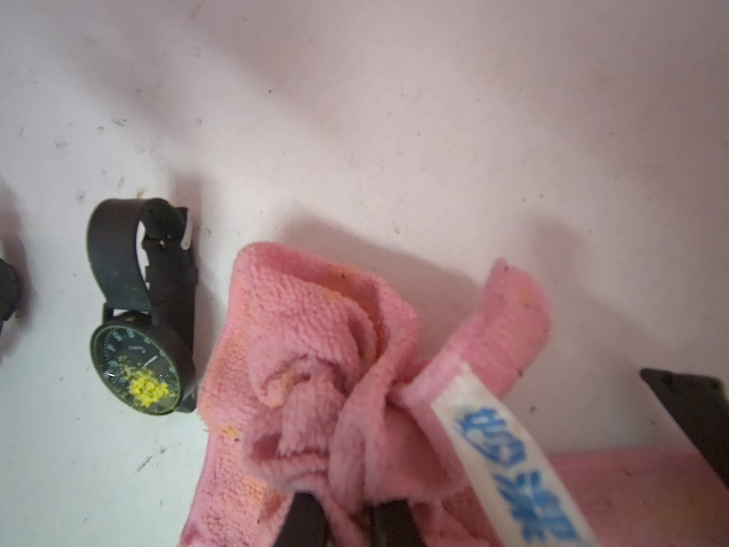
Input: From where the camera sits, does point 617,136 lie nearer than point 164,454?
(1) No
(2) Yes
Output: 2
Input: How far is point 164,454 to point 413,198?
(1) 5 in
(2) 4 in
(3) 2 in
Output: 1
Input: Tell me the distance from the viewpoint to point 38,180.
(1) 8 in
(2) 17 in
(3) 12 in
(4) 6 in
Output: 4
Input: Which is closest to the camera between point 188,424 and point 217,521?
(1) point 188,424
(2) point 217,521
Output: 2
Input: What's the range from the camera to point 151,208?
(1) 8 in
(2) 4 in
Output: 2
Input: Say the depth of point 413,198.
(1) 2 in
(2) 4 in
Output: 2
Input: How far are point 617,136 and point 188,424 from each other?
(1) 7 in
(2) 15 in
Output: 1
